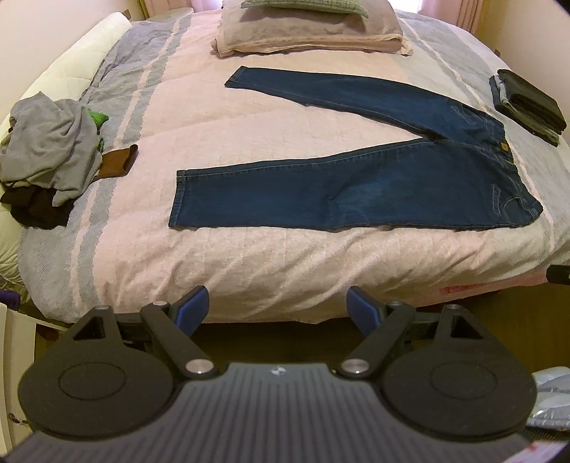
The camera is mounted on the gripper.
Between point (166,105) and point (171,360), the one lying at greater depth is point (166,105).
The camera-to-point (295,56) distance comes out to 29.4 in.
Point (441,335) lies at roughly 2.8 in from the camera.
